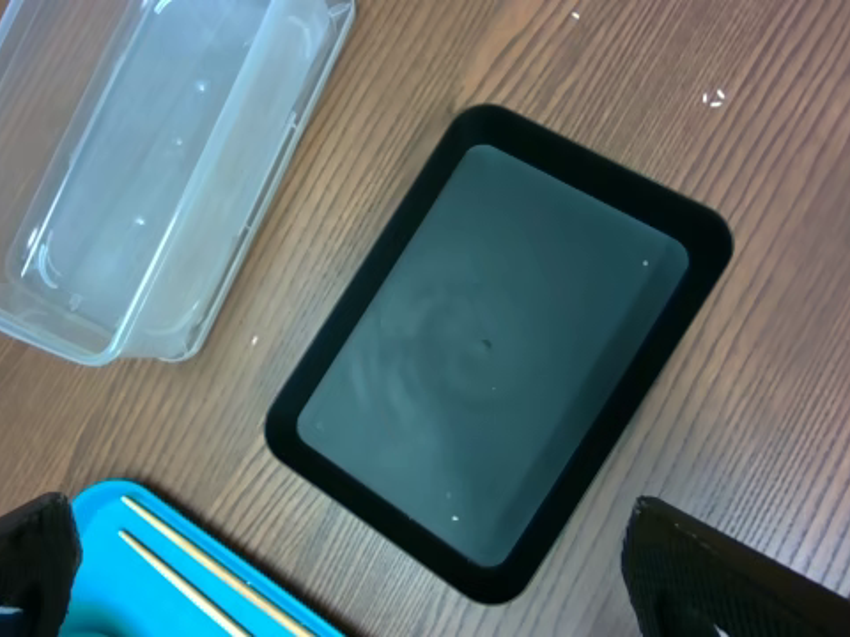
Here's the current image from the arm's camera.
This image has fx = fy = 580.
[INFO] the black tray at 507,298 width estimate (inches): 7.9
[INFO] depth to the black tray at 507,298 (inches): 15.3
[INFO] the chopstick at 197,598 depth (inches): 15.7
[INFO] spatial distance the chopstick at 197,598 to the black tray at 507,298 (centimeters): 29.9
